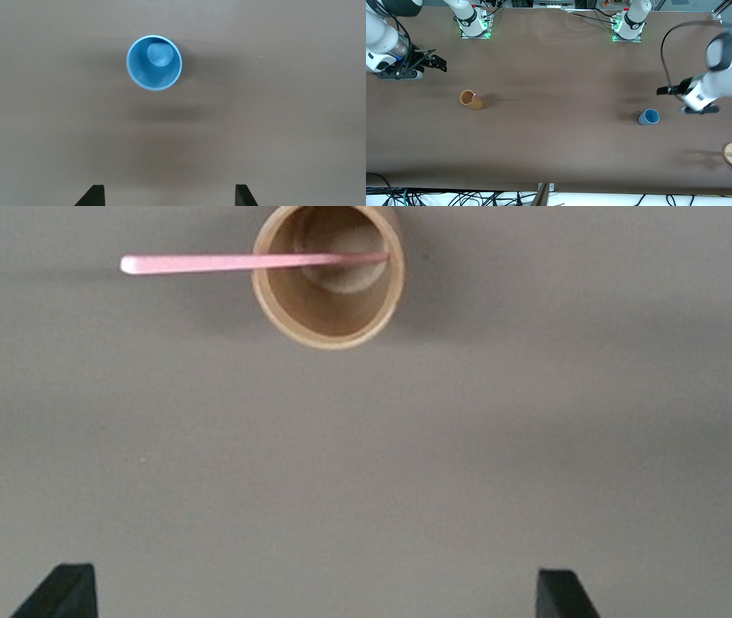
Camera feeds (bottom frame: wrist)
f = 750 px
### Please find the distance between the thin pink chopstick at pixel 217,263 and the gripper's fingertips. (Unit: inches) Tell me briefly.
The thin pink chopstick at pixel 217,263 is 8.8 in away.

